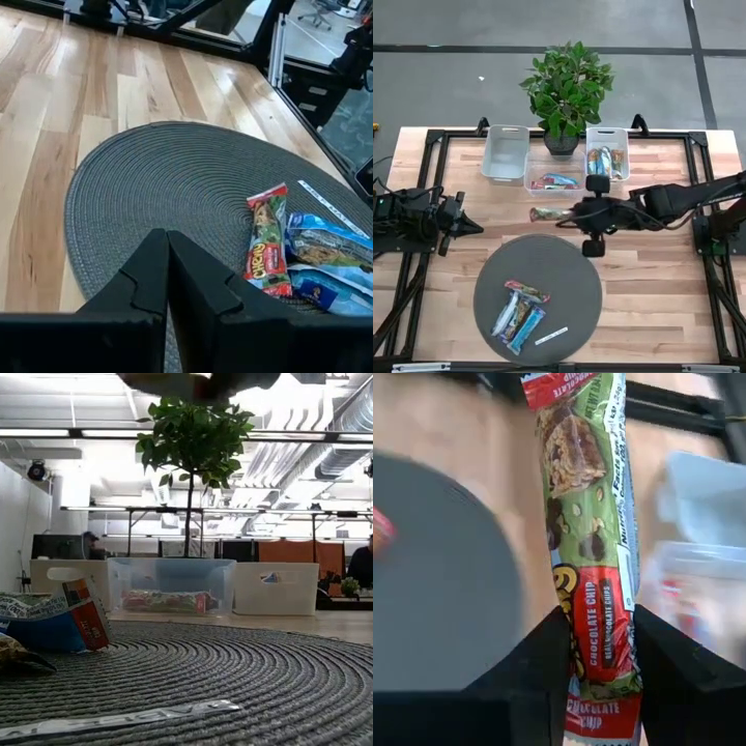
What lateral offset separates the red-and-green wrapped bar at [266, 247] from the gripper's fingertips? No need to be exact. 93 millimeters right
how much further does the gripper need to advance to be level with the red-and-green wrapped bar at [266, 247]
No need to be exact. 148 millimeters
